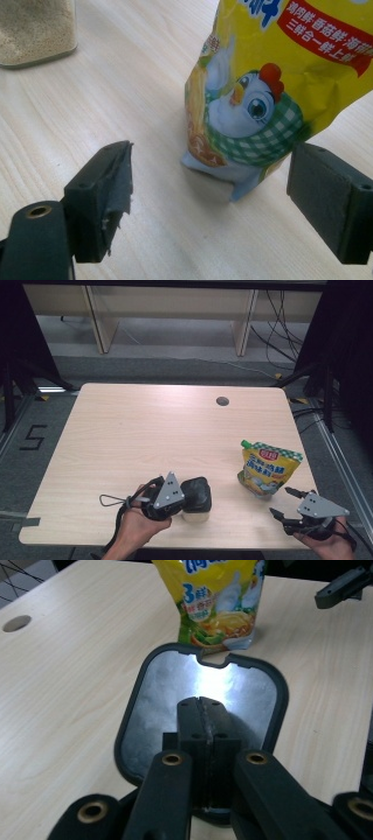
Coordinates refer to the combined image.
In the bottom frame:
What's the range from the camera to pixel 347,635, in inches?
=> It's about 12.0 in away.
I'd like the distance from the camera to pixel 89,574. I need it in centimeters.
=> The camera is 51.6 cm from pixel 89,574.
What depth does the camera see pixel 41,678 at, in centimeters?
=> The camera is 32.4 cm from pixel 41,678.
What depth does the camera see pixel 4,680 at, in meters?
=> Roughly 0.331 m from the viewpoint.
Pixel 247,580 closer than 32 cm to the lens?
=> yes
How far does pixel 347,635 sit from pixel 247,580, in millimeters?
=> It comes to 149 mm.
